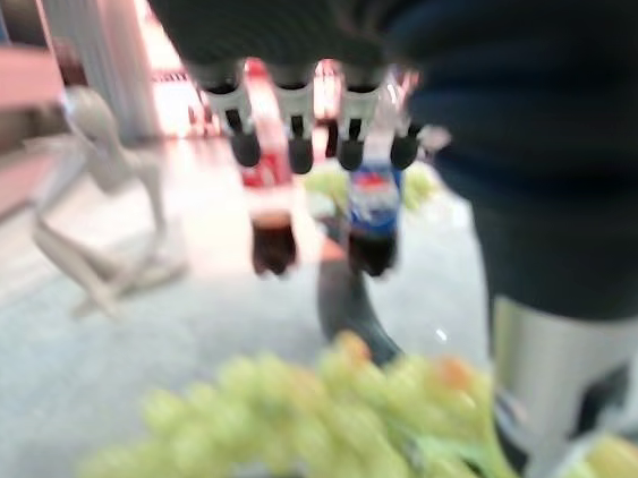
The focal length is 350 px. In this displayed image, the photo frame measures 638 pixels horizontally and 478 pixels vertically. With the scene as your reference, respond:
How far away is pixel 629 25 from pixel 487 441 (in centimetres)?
14.1

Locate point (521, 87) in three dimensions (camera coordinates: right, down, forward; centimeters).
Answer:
(2.6, -1.9, 4.6)

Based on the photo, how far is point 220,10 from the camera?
7.4 cm

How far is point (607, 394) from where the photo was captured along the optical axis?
0.214 ft

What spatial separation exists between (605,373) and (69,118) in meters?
0.429

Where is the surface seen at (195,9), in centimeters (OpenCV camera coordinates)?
(-2.5, -4.7, 7.4)

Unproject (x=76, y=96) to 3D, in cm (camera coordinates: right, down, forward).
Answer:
(-23.1, -13.5, 34.5)

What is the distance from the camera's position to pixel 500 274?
65 mm

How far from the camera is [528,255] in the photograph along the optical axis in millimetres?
57

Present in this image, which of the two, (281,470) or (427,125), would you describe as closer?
(427,125)

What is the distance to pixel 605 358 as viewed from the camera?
5.9cm

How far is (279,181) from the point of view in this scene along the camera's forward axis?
0.381 meters

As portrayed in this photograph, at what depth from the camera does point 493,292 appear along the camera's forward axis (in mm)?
69

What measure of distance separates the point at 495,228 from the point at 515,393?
4.1 centimetres

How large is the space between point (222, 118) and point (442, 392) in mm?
143

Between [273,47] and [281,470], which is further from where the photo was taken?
[281,470]

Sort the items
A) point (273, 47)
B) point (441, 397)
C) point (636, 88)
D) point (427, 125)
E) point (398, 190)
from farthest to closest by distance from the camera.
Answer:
point (398, 190) > point (441, 397) > point (273, 47) > point (427, 125) > point (636, 88)

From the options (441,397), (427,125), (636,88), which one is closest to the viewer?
(636,88)

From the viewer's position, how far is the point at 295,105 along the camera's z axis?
0.149 meters

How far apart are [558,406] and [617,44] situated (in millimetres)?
65

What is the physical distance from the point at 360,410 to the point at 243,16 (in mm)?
145

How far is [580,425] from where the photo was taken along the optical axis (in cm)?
7.1

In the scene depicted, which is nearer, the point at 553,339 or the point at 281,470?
the point at 553,339
